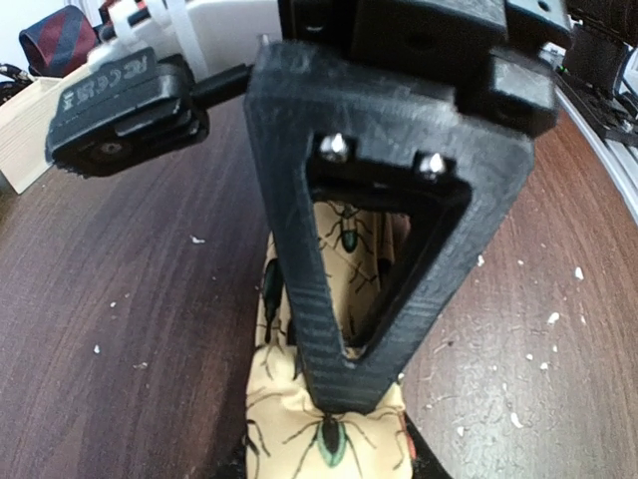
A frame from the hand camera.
Q: Is the fingertip distance to the fabric @ [295, 441] shorter than 2 inches? Return a boolean.
A: True
